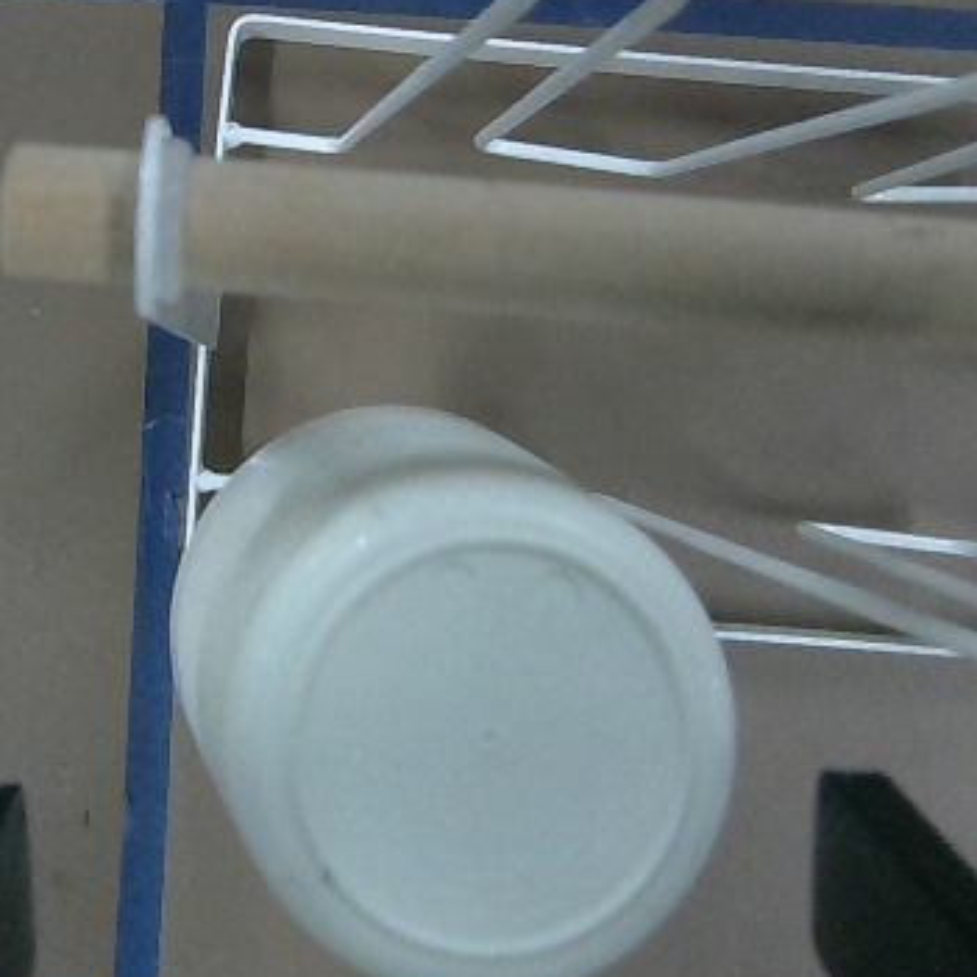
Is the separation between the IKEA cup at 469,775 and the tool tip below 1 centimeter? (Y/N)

N

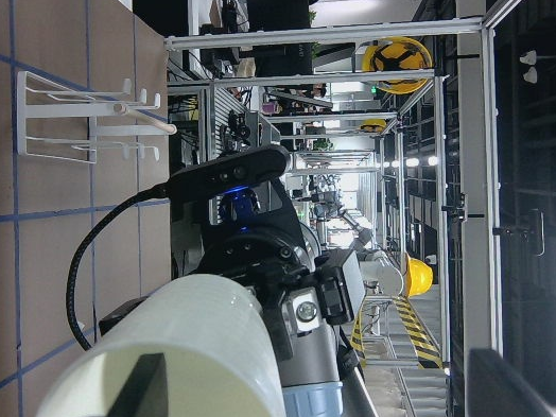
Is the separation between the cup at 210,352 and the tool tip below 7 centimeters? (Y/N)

Y

